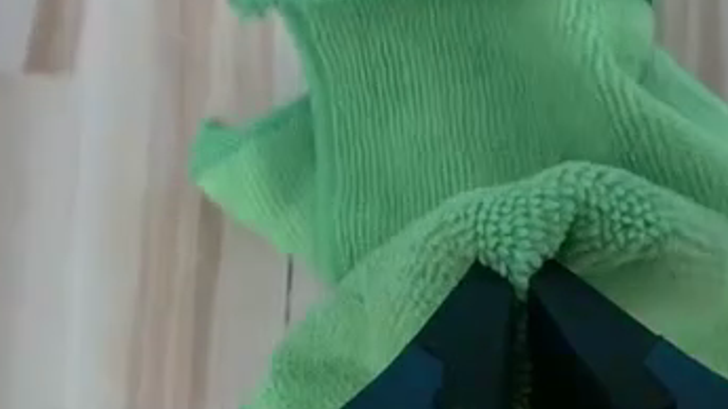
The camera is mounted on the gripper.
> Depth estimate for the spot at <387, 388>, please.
2.6 inches
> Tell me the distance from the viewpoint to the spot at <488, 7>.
5.6 inches
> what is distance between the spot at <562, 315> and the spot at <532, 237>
1.0 inches
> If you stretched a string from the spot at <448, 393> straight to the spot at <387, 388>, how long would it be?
0.2 inches
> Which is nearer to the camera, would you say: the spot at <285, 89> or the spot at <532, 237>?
the spot at <532, 237>
